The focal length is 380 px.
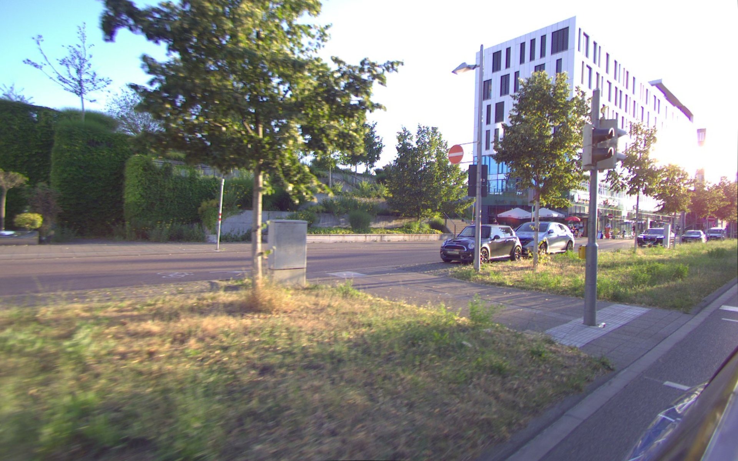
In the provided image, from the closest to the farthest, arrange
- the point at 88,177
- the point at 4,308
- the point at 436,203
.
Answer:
the point at 4,308 → the point at 88,177 → the point at 436,203

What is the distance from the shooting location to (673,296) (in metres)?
7.79

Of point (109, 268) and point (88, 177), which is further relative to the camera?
point (88, 177)

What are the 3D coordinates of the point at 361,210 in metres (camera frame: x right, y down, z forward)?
(-0.19, -0.95, 24.15)

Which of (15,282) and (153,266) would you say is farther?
(153,266)

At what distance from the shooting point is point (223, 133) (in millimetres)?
5513

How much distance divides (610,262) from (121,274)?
49.3ft

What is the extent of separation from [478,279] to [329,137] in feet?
21.6

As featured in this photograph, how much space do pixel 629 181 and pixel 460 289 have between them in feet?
50.3

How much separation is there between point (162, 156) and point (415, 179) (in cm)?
2204

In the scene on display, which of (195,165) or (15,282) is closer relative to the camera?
(195,165)

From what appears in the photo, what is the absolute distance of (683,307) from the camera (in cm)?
695

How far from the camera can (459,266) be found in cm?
1249

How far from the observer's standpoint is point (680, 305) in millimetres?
7052

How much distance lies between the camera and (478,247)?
11.3 metres

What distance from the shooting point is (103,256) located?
12.3 m

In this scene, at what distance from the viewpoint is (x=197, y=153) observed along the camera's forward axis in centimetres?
503

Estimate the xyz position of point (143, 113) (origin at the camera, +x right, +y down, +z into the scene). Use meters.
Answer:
(-2.46, -1.21, 4.24)

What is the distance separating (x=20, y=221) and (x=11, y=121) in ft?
33.6

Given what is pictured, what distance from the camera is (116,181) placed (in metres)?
21.0

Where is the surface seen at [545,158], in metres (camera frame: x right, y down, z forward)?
(5.36, -1.92, 11.27)

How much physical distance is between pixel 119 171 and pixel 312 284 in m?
18.0

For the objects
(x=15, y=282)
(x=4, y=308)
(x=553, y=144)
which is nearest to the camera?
(x=4, y=308)
